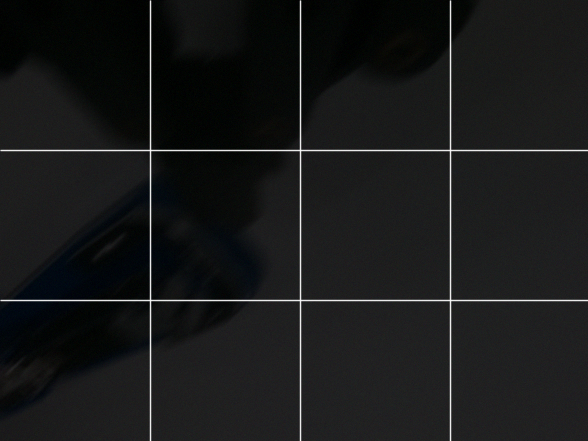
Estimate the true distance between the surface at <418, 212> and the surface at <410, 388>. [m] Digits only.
0.093

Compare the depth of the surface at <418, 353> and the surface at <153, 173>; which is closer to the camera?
surface at <153, 173>

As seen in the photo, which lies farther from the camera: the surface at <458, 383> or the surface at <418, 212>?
surface at <458, 383>

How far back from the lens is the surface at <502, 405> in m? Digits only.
0.179

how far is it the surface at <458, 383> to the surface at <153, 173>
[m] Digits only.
0.151

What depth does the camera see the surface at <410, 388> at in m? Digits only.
0.180

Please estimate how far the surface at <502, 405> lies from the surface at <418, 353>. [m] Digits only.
0.049

